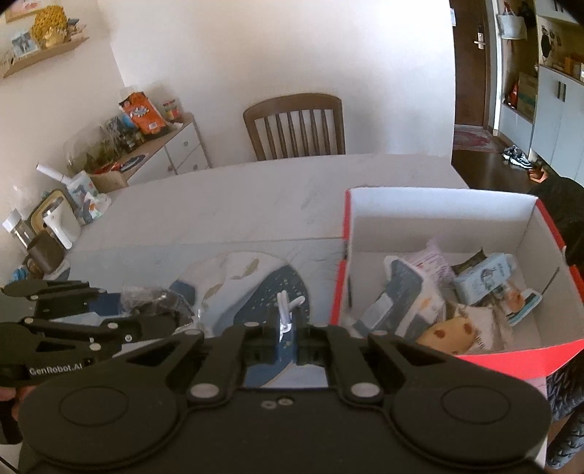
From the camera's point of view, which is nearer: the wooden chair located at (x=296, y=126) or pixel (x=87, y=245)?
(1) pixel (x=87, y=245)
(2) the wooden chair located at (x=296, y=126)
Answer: 1
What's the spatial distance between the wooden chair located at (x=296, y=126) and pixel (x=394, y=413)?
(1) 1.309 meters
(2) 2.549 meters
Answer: 1
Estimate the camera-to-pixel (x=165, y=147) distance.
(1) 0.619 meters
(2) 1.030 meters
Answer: 2
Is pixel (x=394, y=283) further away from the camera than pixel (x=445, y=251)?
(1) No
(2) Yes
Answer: 1
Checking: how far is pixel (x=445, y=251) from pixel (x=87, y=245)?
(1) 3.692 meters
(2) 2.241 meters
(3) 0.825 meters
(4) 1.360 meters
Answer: 3
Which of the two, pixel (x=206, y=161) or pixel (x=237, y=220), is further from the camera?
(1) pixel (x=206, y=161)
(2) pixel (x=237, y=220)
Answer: 1
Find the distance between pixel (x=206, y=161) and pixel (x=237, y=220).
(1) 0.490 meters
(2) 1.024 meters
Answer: 2
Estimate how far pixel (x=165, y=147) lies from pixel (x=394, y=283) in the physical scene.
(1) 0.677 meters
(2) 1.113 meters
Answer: 2
